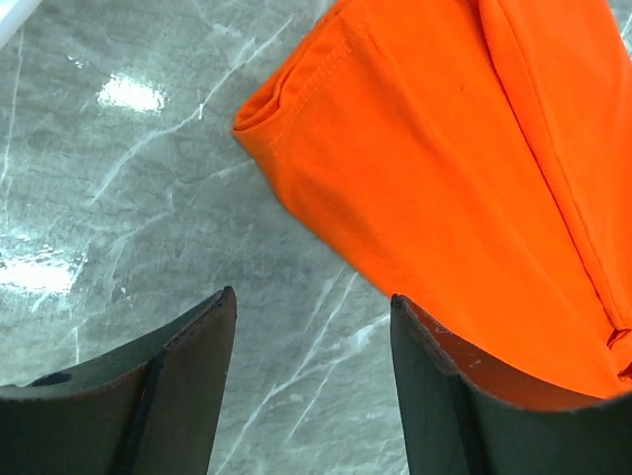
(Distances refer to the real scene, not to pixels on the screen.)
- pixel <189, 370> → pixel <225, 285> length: 134 mm
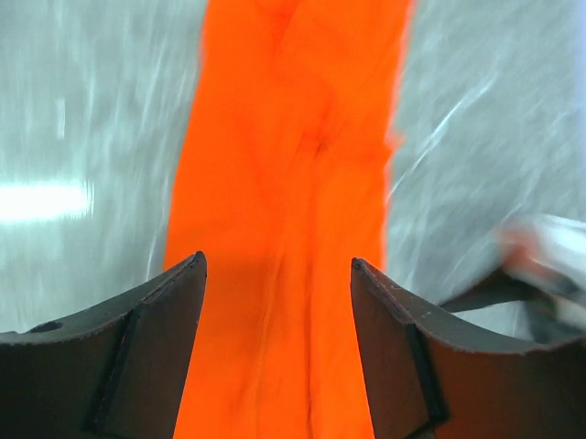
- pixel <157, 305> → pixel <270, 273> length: 233 mm
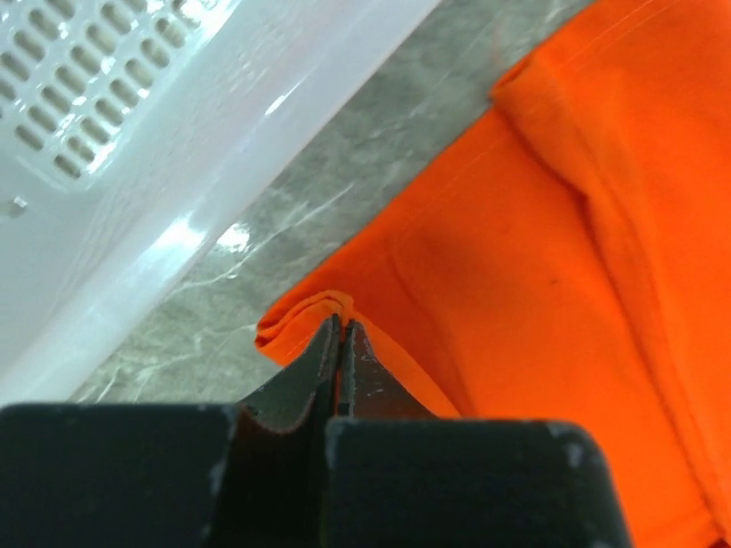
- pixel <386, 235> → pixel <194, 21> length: 112 mm
